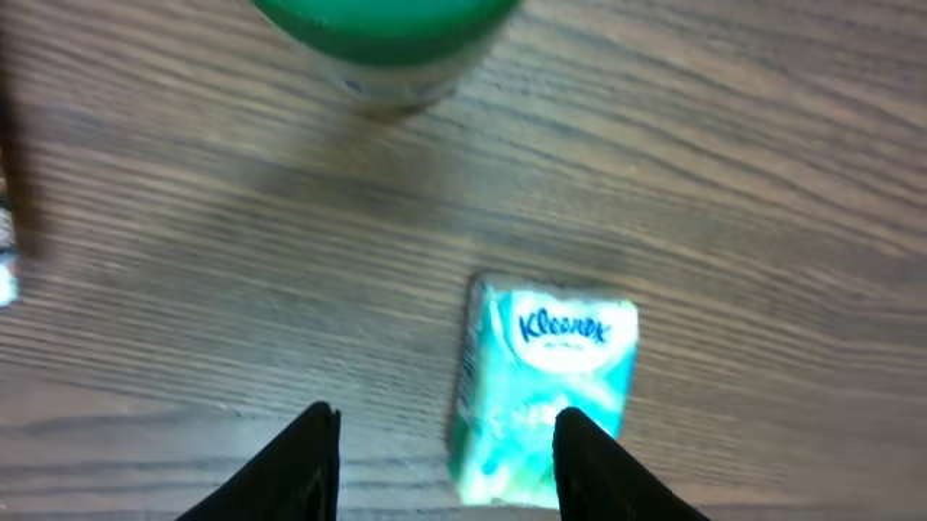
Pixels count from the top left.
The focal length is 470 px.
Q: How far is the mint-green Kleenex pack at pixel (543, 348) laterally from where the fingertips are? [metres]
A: right: 0.025 m
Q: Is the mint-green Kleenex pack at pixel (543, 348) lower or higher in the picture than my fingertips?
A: higher
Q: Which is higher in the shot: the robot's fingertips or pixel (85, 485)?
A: the robot's fingertips
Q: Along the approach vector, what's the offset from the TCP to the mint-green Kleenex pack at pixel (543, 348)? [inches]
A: 1.8 in
